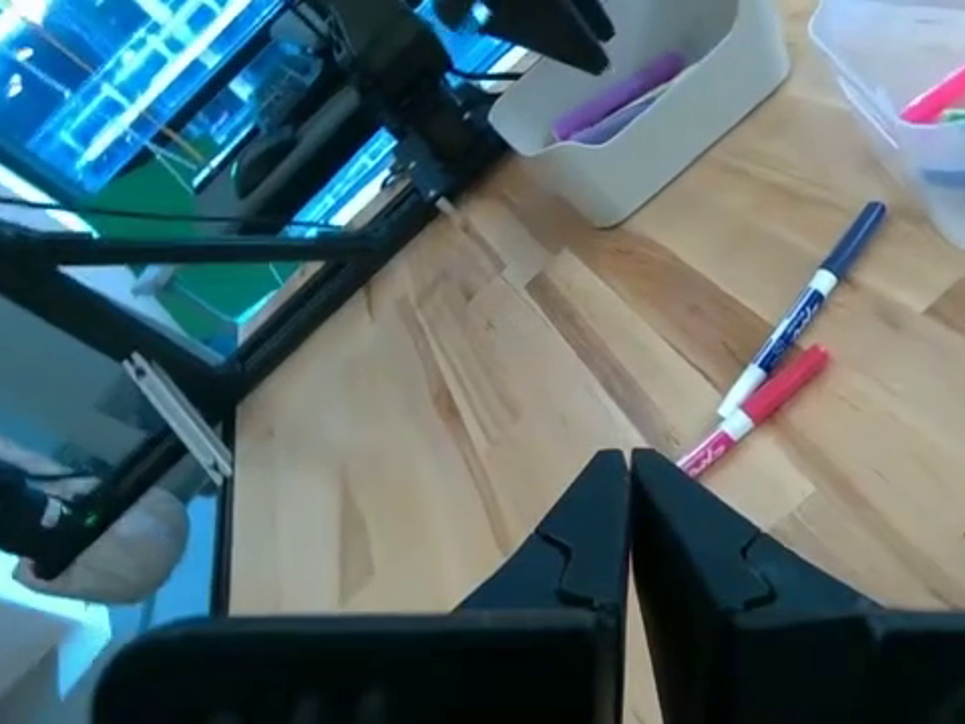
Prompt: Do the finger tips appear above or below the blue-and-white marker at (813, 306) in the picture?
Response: below

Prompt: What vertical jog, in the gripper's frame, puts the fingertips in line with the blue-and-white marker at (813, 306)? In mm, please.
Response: 31 down

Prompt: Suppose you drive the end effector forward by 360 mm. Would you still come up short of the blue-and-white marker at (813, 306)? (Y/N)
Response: N

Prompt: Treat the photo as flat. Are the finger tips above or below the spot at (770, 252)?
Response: below

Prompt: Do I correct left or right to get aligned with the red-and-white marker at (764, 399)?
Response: right

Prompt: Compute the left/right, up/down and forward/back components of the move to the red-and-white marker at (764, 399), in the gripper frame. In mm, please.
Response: 80 right, 66 down, 180 forward

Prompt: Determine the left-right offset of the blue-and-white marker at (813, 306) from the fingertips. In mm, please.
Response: 109 right

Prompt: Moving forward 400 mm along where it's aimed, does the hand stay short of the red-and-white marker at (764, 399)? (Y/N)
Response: N

